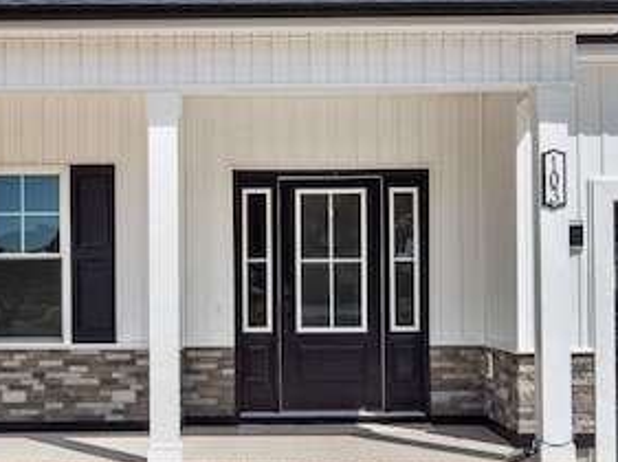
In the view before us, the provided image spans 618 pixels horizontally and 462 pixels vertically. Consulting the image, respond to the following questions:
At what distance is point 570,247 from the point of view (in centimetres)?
808

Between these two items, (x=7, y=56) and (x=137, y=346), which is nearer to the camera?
(x=7, y=56)

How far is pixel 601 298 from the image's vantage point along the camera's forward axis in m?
8.69

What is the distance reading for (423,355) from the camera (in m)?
9.97

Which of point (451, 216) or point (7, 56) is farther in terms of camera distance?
point (451, 216)

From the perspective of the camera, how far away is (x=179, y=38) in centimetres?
759

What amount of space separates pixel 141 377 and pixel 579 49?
4.47m

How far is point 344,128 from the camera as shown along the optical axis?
32.6 ft

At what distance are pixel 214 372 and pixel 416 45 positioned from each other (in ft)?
12.0

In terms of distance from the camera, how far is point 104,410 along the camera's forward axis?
31.2 ft

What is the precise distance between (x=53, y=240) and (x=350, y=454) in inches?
130

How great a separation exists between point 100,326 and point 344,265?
2289 mm

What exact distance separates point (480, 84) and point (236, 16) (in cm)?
175

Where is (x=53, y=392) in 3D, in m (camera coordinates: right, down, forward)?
(-2.25, 1.43, 9.50)

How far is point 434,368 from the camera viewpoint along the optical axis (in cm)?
988

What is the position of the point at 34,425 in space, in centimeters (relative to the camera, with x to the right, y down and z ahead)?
(-242, 171, 944)

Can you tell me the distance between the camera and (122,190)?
9590 mm

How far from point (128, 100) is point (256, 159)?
1.25m

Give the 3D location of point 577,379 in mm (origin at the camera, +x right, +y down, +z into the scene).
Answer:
(2088, 1167, 8737)

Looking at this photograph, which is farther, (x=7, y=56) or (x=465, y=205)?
(x=465, y=205)

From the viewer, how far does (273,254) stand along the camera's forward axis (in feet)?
32.9
